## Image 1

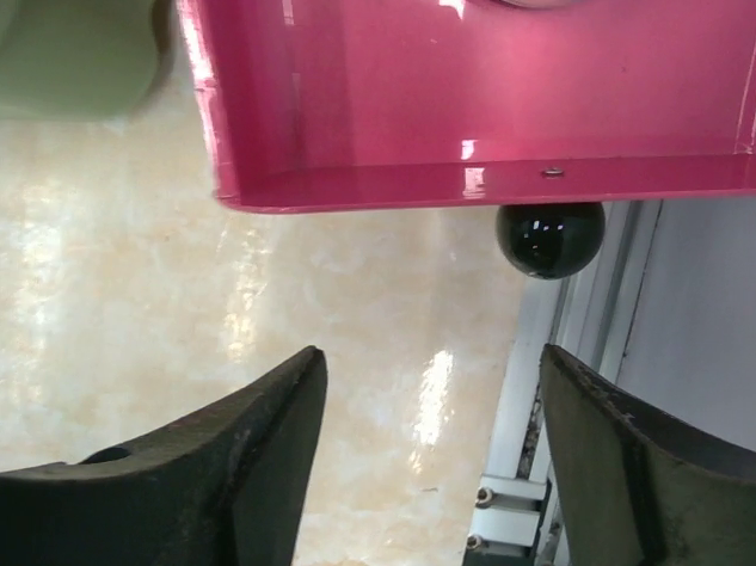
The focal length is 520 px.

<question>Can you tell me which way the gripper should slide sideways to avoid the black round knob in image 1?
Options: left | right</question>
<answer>left</answer>
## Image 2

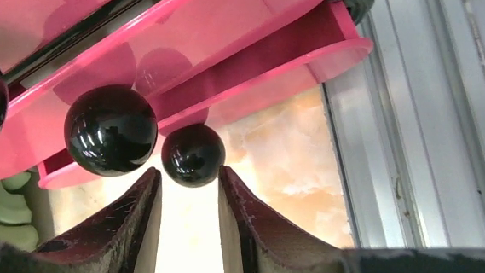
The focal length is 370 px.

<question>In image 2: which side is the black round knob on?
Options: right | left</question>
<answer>left</answer>
